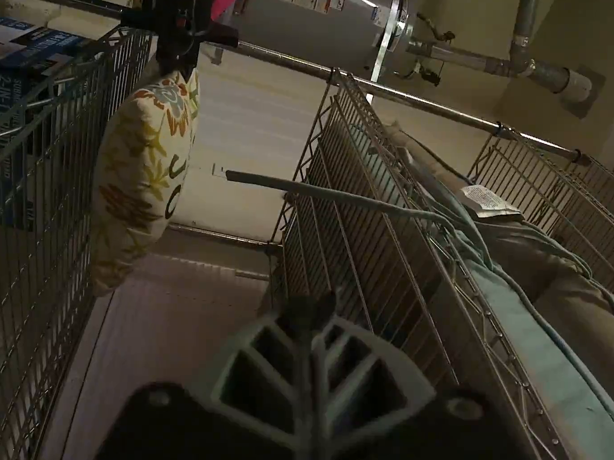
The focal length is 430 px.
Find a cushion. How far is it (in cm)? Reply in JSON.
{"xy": [137, 186], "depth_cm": 50.7}
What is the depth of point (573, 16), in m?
2.661
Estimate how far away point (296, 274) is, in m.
0.814
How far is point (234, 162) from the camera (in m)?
1.453
